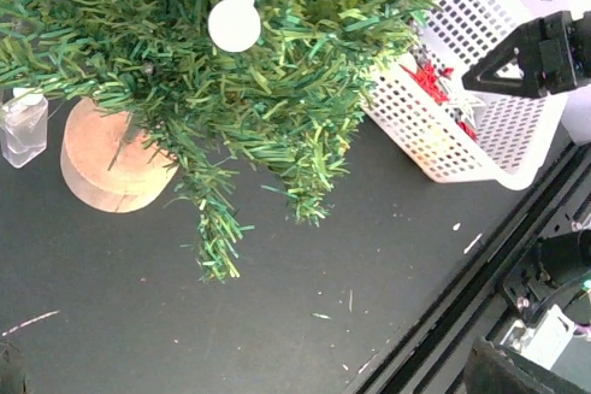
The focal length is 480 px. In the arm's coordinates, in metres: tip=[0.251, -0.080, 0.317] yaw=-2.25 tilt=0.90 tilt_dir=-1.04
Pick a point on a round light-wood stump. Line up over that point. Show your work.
Round light-wood stump: pixel (125, 188)
Spot straight below the gripper: (86, 383)
Offset right in the picture ≈ 0.006 m
Offset up in the picture ≈ 0.142 m
Picture right, in the arm's axes = (cos(yaw), sin(yaw)) = (cos(-2.25), sin(-2.25)) = (-0.628, -0.778)
Picture up, in the arm's axes = (-sin(yaw), cos(yaw)) = (0.778, -0.628)
Move = offset right · picture right + offset up · picture up = 0.006 · (-0.628, -0.778) + 0.142 · (0.778, -0.628) = (0.107, -0.094) m
Goal = tip + move = (0.251, -0.080) + (0.107, -0.094) = (0.358, -0.174) m
Length of the move = √(0.107² + (-0.094)²) = 0.142 m
Lined up before moving (within 0.02 m)? 0.142 ≥ 0.02, so no
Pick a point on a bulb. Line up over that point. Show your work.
Bulb: pixel (235, 19)
Spot straight below the gripper: (86, 383)
Offset right in the picture ≈ -0.001 m
Offset up in the picture ≈ 0.098 m
Picture right, in the arm's axes = (cos(yaw), sin(yaw)) = (cos(-2.25), sin(-2.25)) = (-0.628, -0.778)
Picture up, in the arm's axes = (-sin(yaw), cos(yaw)) = (0.778, -0.628)
Move = offset right · picture right + offset up · picture up = -0.001 · (-0.628, -0.778) + 0.098 · (0.778, -0.628) = (0.077, -0.061) m
Goal = tip + move = (0.251, -0.080) + (0.077, -0.061) = (0.328, -0.141) m
Length of the move = √(0.077² + (-0.061)²) = 0.098 m
Lined up before moving (within 0.02 m)? 0.098 ≥ 0.02, so no
